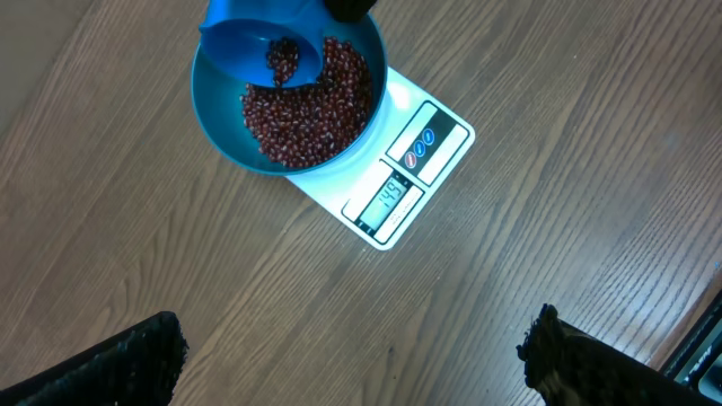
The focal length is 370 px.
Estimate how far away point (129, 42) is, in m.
0.44
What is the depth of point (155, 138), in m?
0.43
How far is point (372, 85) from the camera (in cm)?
33.9
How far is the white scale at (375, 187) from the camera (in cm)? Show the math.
Real size ≈ 15.2 cm
Opposite edges: (335, 217), (430, 96)
Size in the image = √((430 - 335)² + (217 - 96)²) = 154 px
Depth = focal length × real size / size in the image = 370 × 15.2 / 154 = 36.5 cm
